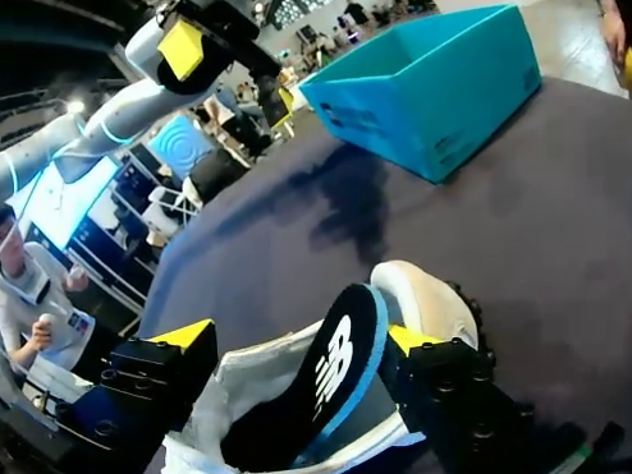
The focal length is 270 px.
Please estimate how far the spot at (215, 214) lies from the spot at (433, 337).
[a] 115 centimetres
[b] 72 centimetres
[b]
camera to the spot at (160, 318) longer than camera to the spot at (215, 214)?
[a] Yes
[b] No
[b]
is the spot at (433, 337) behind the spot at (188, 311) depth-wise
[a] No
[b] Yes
[a]
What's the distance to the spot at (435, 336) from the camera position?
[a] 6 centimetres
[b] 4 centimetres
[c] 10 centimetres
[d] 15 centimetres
[c]
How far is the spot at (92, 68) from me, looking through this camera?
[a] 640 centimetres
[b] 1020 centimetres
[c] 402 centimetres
[c]
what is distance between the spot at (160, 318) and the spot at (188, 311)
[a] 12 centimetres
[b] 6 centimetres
[a]
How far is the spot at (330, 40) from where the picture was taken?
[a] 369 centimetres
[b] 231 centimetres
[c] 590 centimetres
[c]
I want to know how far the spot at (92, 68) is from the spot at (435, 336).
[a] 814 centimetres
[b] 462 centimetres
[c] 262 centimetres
[a]
